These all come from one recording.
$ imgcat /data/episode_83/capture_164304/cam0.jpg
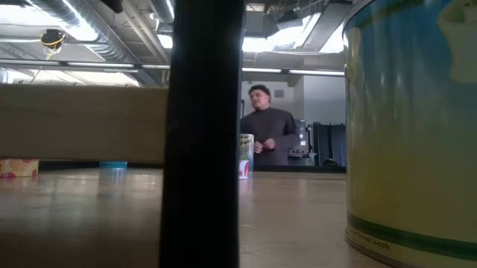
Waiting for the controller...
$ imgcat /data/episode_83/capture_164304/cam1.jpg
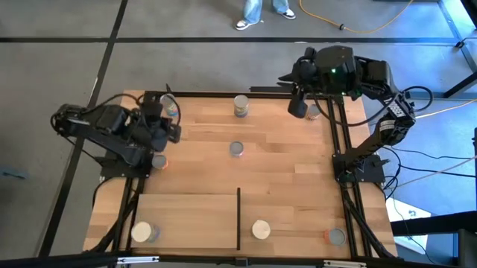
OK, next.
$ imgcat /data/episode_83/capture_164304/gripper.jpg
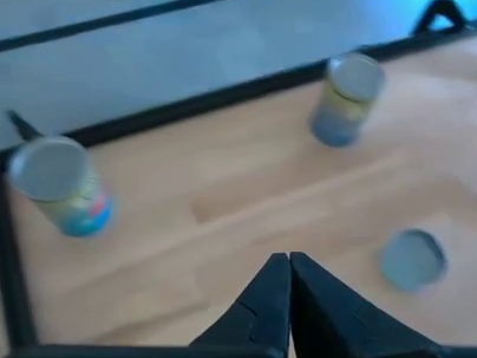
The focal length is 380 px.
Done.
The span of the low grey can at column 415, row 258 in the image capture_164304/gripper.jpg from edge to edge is 7.4 centimetres.
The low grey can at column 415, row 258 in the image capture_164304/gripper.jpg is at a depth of 42.5 centimetres.
